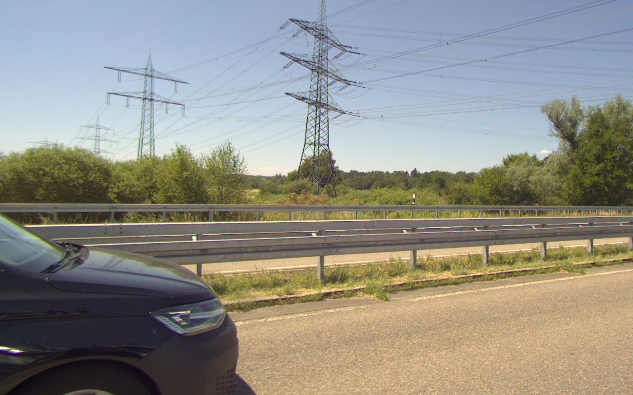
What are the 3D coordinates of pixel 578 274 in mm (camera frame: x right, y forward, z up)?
(5102, 7844, -1418)

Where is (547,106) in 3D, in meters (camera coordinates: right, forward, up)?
(32.42, 56.44, 12.02)

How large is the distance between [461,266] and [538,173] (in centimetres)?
5047

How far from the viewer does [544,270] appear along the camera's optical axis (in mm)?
8202

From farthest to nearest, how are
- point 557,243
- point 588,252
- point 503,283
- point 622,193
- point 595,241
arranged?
point 622,193
point 595,241
point 557,243
point 588,252
point 503,283

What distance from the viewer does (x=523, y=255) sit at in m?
9.32

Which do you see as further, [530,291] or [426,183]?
[426,183]

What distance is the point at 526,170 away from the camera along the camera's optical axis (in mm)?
55031

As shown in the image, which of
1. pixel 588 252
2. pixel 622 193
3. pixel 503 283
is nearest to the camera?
pixel 503 283

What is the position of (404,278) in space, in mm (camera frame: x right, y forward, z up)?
(1471, 6743, -1256)

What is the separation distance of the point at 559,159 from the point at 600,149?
589 centimetres

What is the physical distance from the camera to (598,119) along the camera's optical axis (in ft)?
164

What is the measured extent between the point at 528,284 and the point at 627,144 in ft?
194

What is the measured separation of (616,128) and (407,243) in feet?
181

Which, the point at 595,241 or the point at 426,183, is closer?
the point at 595,241

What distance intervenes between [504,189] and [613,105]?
1713 cm

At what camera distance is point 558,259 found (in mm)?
8923

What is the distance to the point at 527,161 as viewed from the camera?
56.9 meters

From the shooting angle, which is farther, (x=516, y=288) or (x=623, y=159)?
(x=623, y=159)

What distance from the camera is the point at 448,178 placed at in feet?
195

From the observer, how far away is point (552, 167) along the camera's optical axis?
185ft

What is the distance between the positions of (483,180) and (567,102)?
16.5 m

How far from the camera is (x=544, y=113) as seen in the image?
57.1 metres
